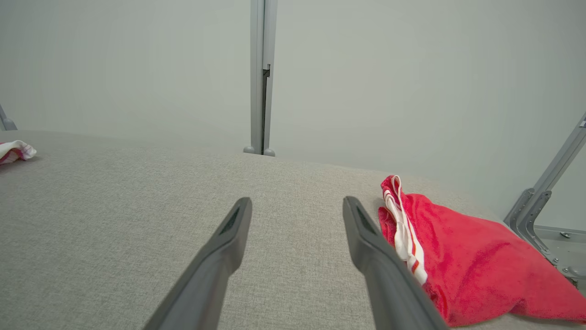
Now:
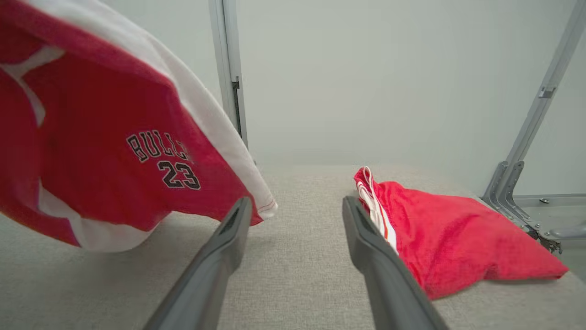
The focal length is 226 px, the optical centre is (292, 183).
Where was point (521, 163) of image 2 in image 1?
[548, 192]
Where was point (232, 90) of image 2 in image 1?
[262, 77]
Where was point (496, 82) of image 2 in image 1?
[537, 104]
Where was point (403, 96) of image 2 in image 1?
[436, 105]
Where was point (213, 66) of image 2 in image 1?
[246, 51]
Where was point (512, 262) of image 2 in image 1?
[541, 300]
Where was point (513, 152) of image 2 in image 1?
[543, 180]
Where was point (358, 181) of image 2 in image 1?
[385, 189]
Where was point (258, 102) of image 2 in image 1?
[286, 94]
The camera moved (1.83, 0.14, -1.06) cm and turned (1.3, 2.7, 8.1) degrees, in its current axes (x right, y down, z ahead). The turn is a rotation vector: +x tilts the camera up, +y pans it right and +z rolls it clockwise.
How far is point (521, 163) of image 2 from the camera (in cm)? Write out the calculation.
Match in image 1: (548, 192)
Lens distortion: too large to triangulate
Depth ≈ 80.8 cm
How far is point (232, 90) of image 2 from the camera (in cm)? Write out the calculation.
Match in image 1: (262, 77)
Lens distortion: small
Corrected for the turn = (262, 77) rotated by (-1.3, -2.7, -8.1) degrees = (237, 88)
Parallax in x = 237 - 232 = 5 px, too small to triangulate
Depth ≈ 70.2 cm
